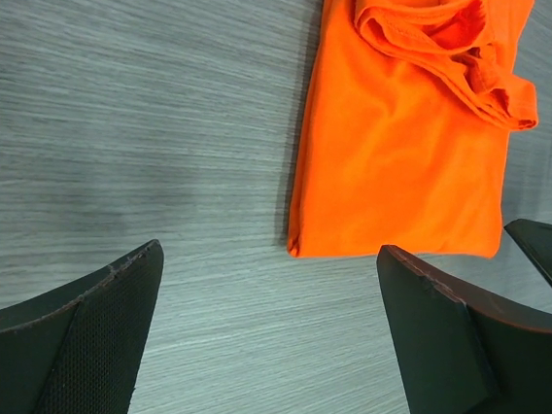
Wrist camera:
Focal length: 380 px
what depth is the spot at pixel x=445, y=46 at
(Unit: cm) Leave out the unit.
25.6
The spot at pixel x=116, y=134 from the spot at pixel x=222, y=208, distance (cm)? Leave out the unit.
6.6
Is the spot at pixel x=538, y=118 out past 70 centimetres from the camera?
Nope
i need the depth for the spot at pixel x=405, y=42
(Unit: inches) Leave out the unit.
9.1
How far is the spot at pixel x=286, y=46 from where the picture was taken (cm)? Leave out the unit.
22.3
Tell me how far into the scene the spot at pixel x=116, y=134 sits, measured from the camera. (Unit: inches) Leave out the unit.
7.0
